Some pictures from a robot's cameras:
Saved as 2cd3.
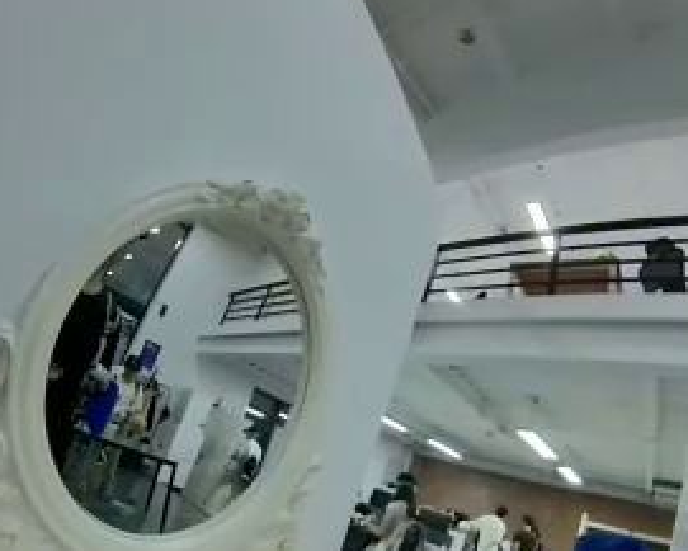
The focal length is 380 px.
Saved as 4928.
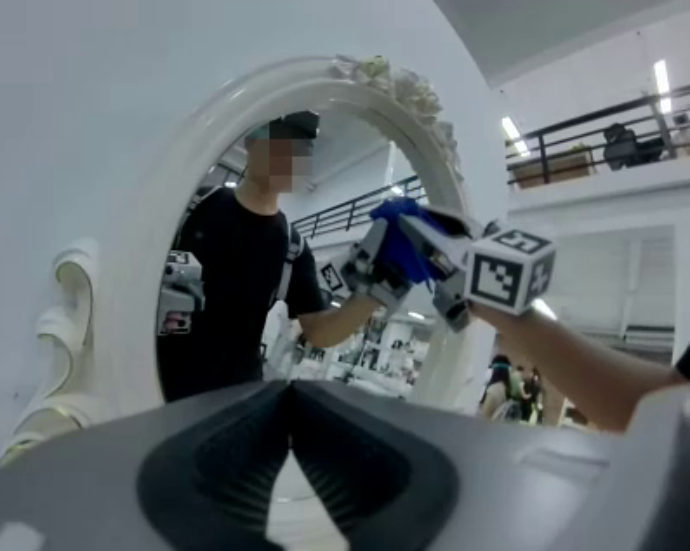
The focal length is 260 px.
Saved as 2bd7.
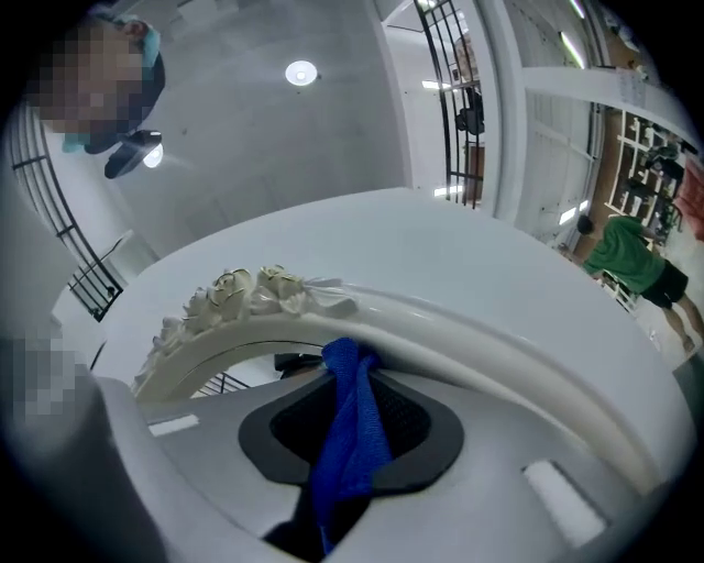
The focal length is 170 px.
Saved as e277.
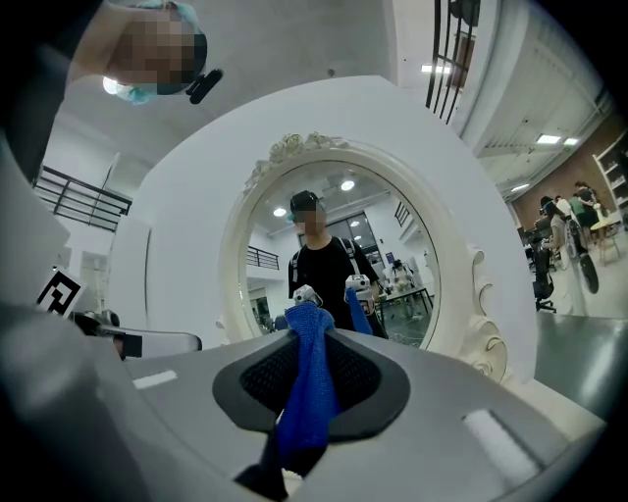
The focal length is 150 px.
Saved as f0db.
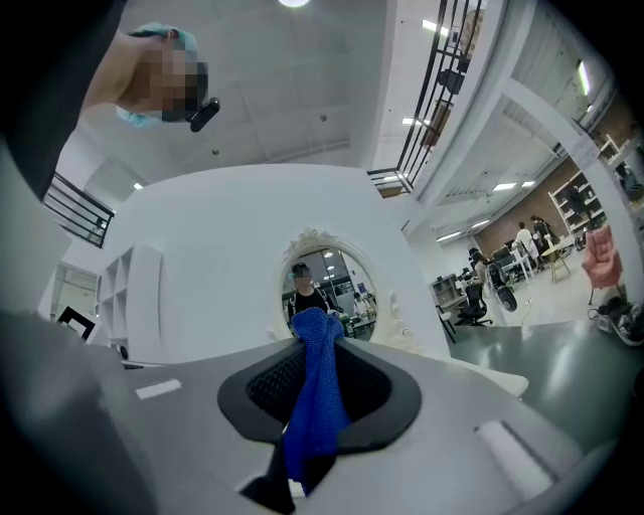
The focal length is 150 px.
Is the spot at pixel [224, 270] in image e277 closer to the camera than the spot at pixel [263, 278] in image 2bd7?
no

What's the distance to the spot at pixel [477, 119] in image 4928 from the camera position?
64 cm

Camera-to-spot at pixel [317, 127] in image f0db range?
343 cm

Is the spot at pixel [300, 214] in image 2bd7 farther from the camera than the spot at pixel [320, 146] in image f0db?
no

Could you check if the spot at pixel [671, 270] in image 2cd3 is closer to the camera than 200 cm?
no

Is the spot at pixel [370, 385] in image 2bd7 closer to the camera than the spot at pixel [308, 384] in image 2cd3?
yes

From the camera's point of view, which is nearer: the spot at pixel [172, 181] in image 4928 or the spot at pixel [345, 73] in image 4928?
the spot at pixel [172, 181] in image 4928

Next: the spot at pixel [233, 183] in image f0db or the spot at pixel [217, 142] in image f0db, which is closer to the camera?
the spot at pixel [233, 183] in image f0db

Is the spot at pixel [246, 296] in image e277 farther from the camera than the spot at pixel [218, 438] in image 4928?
yes

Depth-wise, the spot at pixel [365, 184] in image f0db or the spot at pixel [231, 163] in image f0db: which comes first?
the spot at pixel [365, 184] in image f0db

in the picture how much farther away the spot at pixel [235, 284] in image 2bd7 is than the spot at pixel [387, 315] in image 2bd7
4 cm

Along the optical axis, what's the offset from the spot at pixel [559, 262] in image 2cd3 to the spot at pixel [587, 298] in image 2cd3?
-53 cm

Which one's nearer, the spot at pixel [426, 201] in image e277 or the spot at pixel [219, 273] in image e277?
the spot at pixel [426, 201] in image e277

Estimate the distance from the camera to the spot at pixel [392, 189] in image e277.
30 cm

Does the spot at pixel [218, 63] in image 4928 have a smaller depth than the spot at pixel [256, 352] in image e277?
no

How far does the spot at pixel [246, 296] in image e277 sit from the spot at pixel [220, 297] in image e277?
7 cm

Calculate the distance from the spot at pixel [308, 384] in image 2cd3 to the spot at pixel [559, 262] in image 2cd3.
304 cm

